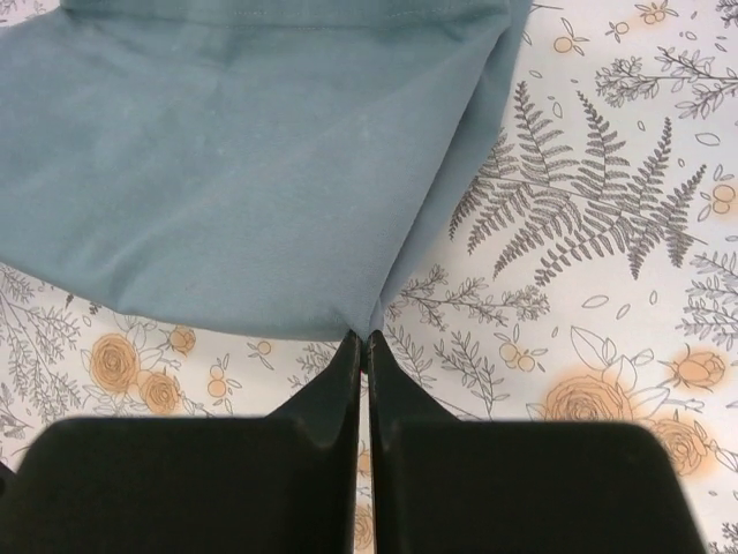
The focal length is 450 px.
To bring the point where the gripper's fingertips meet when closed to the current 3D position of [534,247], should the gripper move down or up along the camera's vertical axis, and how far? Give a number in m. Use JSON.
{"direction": "up", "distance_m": 0.037}

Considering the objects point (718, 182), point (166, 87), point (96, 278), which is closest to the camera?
point (718, 182)

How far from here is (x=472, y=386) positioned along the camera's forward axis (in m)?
0.240

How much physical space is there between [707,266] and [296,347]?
0.215m

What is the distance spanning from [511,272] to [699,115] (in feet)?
0.374

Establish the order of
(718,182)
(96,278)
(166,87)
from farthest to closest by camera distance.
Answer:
(166,87) → (96,278) → (718,182)

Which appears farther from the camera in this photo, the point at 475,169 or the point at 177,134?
the point at 177,134

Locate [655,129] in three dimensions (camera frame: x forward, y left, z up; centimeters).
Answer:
(21.8, -13.9, 7.4)

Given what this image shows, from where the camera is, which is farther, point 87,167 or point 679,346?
point 87,167

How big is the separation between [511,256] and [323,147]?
115mm

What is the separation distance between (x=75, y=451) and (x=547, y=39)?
267mm

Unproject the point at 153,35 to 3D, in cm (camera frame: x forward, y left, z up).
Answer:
(27.9, 13.4, 15.4)

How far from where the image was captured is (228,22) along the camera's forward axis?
0.867 feet

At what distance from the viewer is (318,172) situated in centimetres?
24.0

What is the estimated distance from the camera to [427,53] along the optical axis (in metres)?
0.240

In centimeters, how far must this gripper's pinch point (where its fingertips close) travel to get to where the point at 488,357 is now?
11.2

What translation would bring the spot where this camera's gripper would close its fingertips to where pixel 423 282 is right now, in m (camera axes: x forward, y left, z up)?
(0.098, -0.031, 0.019)

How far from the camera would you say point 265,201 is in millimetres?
243

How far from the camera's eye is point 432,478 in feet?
0.103

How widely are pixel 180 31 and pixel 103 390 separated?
23.7 centimetres

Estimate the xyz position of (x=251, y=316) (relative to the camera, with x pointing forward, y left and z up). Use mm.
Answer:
(217, 56, -17)

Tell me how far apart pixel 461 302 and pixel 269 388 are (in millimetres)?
125

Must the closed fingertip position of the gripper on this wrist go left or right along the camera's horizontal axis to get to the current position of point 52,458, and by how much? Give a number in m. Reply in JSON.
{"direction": "left", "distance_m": 0.021}

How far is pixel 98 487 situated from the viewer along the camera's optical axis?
3.1cm

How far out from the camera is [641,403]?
219mm

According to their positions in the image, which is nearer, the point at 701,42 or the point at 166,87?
the point at 701,42

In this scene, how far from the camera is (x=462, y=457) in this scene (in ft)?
0.106
